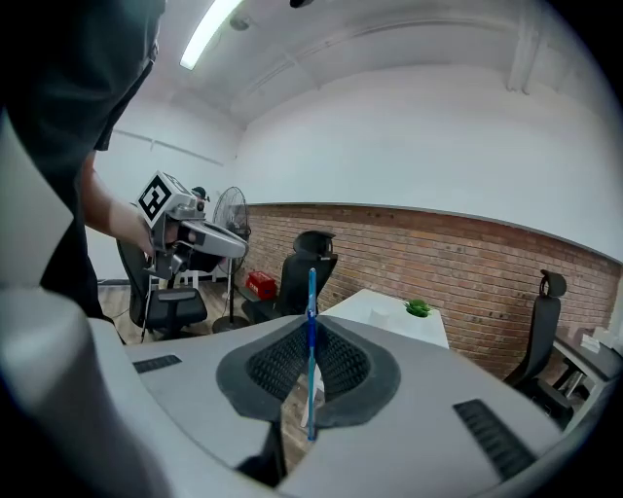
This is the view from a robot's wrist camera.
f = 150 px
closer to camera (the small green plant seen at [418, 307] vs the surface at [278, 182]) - The small green plant seen at [418, 307]
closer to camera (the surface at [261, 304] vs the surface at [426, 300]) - The surface at [426, 300]
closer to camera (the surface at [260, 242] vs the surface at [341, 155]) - The surface at [341, 155]
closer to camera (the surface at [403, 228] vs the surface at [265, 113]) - The surface at [403, 228]
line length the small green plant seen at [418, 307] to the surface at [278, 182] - 1.77 m
